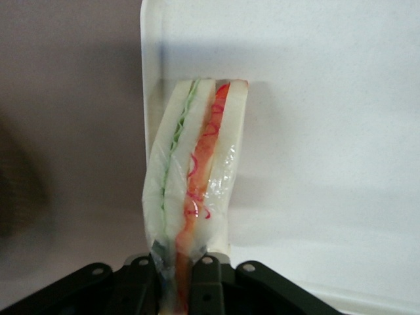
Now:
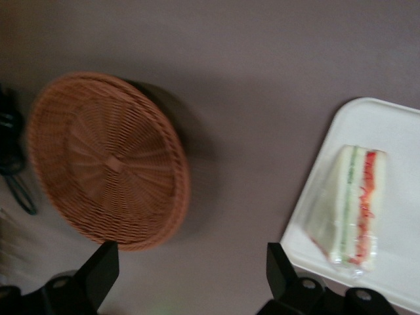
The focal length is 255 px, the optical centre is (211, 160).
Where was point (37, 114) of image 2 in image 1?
out of view
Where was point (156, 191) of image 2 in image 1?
out of view
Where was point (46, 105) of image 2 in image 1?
out of view
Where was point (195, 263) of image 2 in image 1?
hidden
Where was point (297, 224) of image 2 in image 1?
hidden
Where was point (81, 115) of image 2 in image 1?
out of view
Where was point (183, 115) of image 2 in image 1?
out of view
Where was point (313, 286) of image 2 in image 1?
on the gripper
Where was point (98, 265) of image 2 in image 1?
on the gripper
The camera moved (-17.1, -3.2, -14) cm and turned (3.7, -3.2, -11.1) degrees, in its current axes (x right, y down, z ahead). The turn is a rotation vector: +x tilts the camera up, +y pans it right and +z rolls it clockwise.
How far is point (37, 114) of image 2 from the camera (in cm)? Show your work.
Same point in image 1: out of view, so can't triangulate
Estimated depth ≈ 39.6 cm
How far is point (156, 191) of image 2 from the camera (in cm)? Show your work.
Same point in image 1: out of view, so can't triangulate
Estimated depth ≈ 42.5 cm
